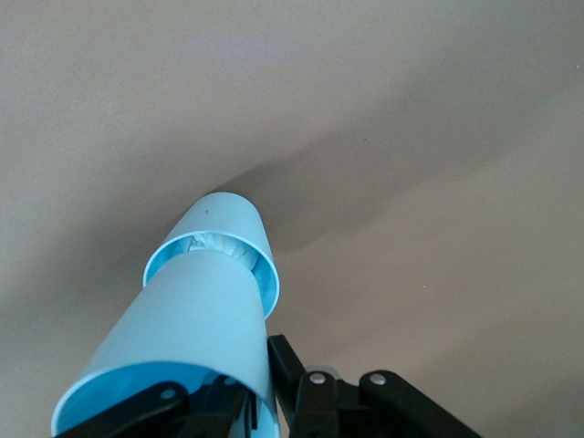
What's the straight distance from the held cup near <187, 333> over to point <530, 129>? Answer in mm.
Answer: Approximately 268 mm.
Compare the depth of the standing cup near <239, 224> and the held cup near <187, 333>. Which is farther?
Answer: The standing cup.
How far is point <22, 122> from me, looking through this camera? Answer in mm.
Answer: Approximately 220 mm.
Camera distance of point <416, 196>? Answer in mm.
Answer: Approximately 270 mm.
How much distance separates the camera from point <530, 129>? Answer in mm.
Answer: Approximately 252 mm.
